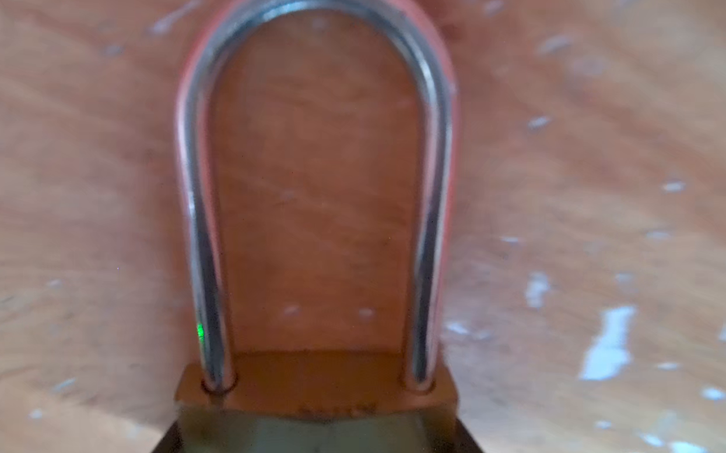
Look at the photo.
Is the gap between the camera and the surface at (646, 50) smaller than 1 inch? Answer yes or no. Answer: No.
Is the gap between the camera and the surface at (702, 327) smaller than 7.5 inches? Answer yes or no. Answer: Yes.
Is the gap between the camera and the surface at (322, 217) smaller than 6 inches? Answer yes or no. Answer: Yes.
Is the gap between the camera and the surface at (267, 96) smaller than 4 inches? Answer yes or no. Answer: Yes.
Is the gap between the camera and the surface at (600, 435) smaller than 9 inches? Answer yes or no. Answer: Yes.
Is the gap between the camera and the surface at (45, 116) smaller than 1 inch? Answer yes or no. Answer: No.
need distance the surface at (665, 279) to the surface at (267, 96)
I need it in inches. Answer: 4
